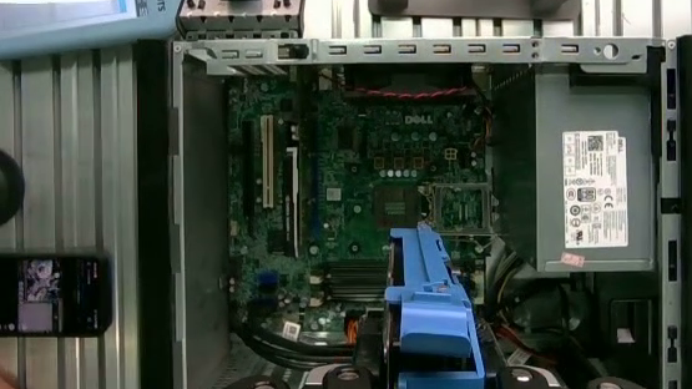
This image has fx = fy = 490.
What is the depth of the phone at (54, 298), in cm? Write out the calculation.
Real size ≈ 7.8 cm
Edges: (54, 254), (54, 336)
Size in the image = 336 - 254 = 82 px
Distance from the camera = focal length · real size / size in the image = 490 · 7.8 / 82 = 46.6 cm
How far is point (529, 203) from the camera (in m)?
0.34
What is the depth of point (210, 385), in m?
0.39
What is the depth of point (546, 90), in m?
0.33
